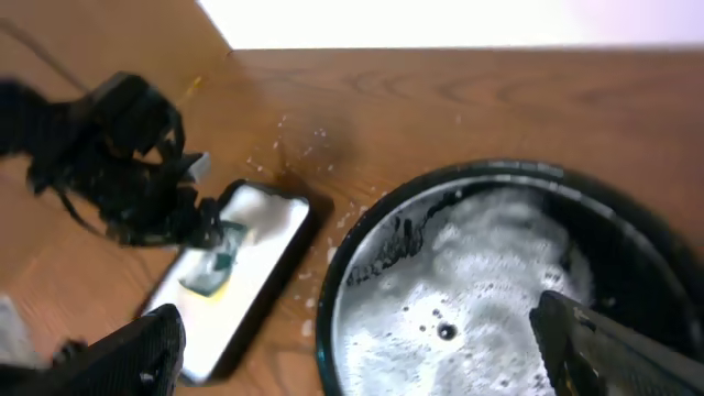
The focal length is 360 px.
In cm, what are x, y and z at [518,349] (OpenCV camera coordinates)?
(15.9, 14.3, 33.1)

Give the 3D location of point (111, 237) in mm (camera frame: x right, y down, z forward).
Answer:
(-273, 47, 408)

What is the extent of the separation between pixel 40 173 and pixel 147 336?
0.31 m

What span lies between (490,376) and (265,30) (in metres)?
0.87

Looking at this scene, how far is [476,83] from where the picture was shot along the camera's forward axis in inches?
21.93

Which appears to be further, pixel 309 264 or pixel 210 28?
pixel 210 28

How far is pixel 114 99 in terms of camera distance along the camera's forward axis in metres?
0.33

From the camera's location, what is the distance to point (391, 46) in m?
0.71

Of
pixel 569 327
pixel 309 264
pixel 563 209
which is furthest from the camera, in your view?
pixel 309 264

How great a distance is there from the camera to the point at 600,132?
42.6cm

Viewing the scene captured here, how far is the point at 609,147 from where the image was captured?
0.41m

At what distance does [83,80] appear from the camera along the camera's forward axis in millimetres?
804

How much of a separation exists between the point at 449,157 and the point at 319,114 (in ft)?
0.93

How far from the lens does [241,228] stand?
532 millimetres

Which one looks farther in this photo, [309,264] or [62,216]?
[62,216]

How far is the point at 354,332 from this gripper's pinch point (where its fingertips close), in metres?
0.33

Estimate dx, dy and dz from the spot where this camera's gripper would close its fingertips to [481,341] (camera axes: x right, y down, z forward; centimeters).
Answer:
(13.0, 10.7, 25.3)

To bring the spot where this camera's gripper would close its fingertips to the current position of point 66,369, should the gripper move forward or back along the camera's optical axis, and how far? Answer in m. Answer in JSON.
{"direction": "back", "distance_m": 0.032}

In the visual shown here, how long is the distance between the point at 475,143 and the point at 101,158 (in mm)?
436

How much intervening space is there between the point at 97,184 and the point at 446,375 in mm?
377

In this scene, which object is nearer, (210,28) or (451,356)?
(451,356)

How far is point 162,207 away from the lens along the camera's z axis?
1.260 ft

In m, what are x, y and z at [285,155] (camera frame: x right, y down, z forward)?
(-0.114, -0.073, 0.643)

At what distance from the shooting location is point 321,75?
0.75m

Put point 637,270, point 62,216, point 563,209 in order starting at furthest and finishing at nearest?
1. point 62,216
2. point 563,209
3. point 637,270

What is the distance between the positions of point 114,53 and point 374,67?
0.63 metres

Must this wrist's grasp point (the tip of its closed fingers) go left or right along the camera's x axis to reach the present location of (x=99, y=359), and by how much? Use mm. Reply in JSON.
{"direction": "left", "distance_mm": 47}
